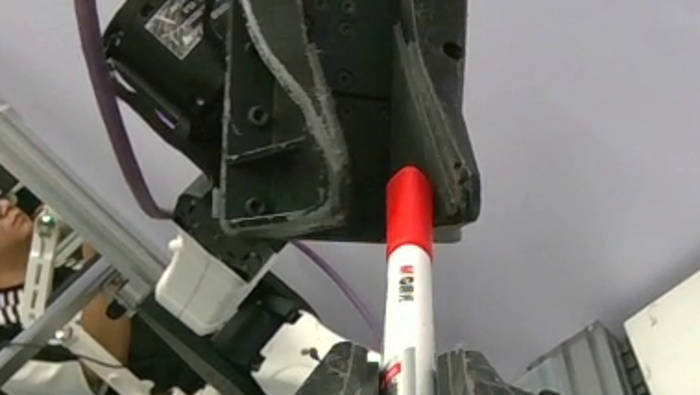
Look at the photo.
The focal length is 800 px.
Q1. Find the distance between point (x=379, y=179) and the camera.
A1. Approx. 27.9 cm

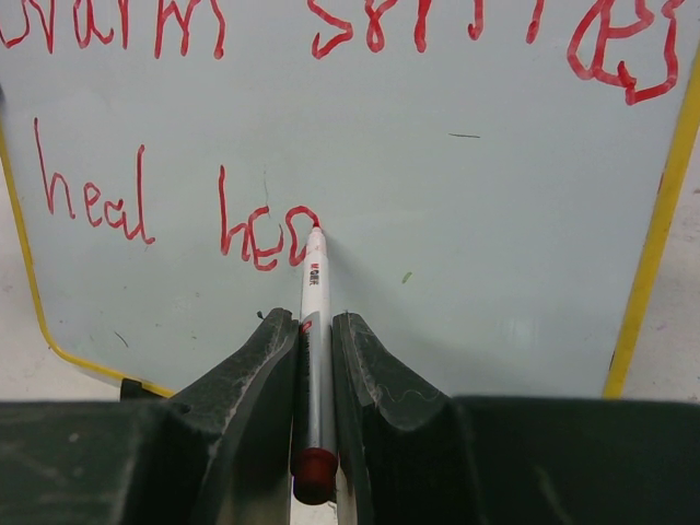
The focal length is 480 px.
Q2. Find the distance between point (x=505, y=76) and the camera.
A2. Approx. 16.7 cm

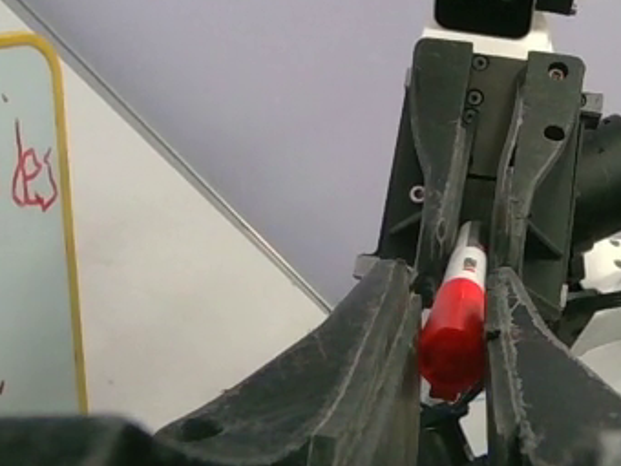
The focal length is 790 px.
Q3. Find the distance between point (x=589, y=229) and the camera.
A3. Approx. 36.0 cm

